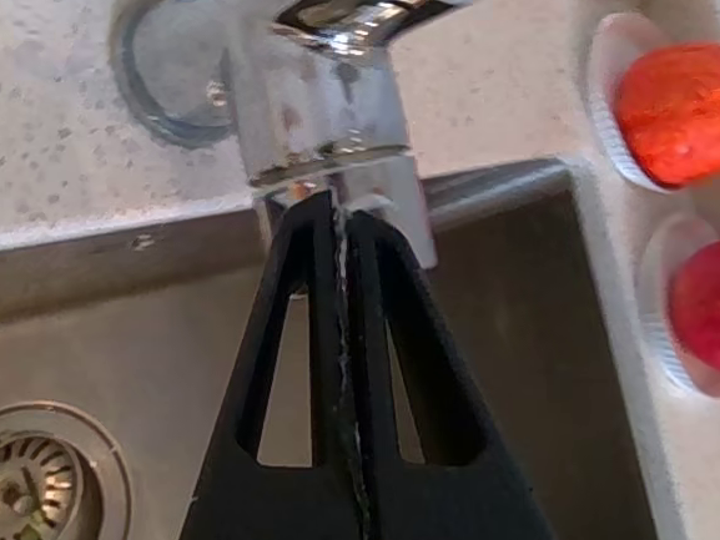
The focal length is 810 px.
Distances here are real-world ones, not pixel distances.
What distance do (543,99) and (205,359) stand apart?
0.25 m

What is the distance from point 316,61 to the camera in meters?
0.23

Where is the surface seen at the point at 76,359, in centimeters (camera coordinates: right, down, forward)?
(-16.2, 5.1, 45.0)

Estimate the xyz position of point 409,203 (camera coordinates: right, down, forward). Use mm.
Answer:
(14, -19, 233)

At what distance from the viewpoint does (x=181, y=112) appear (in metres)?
0.27

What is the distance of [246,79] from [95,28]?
59 mm

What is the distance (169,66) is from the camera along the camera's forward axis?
259 millimetres

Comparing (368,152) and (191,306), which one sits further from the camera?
(191,306)

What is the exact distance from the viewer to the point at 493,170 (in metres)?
0.43

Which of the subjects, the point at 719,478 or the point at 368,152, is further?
the point at 719,478

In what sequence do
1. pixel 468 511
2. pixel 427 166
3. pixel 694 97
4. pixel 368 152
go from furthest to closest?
pixel 694 97 > pixel 427 166 > pixel 368 152 > pixel 468 511

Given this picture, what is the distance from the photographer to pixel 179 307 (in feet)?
1.66

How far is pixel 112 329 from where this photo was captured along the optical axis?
18.45 inches

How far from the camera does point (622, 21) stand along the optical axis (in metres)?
0.50

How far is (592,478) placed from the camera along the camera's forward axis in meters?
0.49

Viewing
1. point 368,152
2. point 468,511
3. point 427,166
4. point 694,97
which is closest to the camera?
point 468,511

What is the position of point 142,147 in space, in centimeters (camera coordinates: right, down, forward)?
(-7.2, -4.0, 26.2)

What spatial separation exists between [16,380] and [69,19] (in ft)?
0.79

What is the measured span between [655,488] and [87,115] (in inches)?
14.47

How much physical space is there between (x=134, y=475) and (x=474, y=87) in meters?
0.29

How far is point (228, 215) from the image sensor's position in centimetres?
31.8

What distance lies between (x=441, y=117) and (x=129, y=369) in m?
0.23

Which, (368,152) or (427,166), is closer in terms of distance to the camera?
(368,152)
